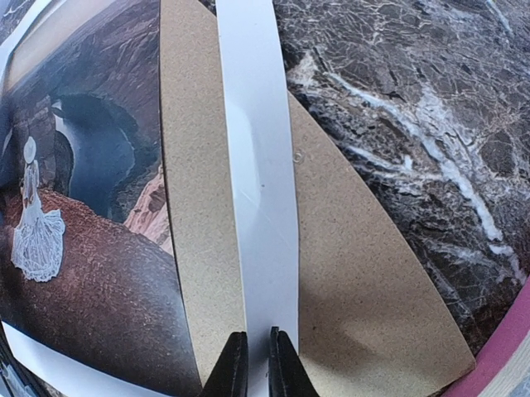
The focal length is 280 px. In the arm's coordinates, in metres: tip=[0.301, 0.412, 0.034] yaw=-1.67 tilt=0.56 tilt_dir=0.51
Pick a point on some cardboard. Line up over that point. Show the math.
Cardboard: pixel (379, 334)
Where the gripper would land: (266, 332)
Error right in the picture ≈ 0.043 m
Error up in the picture ≈ 0.000 m
Picture right, in the arm's axes = (cos(yaw), sin(yaw)) = (cos(-1.67), sin(-1.67)) = (-0.099, -0.995)
Picture up, in the arm's axes = (-sin(yaw), cos(yaw)) = (0.995, -0.099)
Move = error right × picture right + error up × picture up = 0.043 × (-0.099, -0.995) + 0.000 × (0.995, -0.099) = (-0.004, -0.043) m
Goal = tip + move = (0.301, 0.412) + (-0.004, -0.043) = (0.297, 0.369) m
Distance to move = √((-0.004)² + (-0.043)²) = 0.043 m
Lined up to begin with (within 0.02 m)? 0.043 ≥ 0.02, so no
